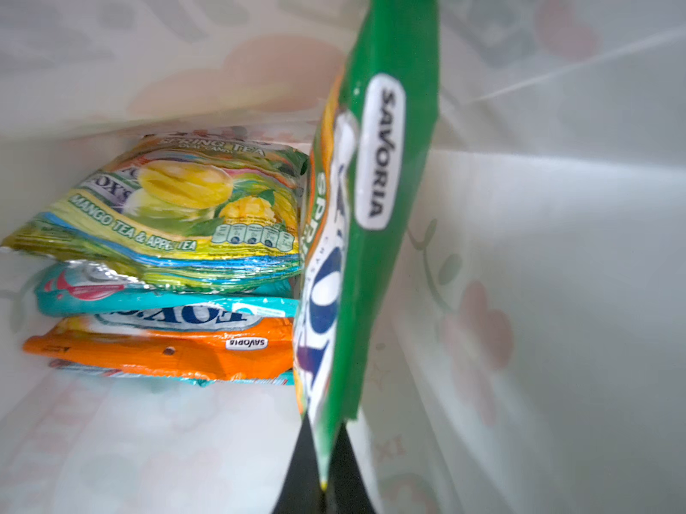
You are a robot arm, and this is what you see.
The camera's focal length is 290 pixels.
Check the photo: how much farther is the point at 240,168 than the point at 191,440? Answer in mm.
Looks like 30 millimetres.
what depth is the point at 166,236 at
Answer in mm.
The camera is 151 millimetres from the point at 166,236.
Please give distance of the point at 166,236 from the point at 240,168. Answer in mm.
Best guess: 63 millimetres.
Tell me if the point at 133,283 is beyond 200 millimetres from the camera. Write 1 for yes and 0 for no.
0
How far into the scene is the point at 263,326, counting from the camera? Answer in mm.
It's about 173 millimetres away.
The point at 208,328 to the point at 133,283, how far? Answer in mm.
They're about 47 millimetres apart.
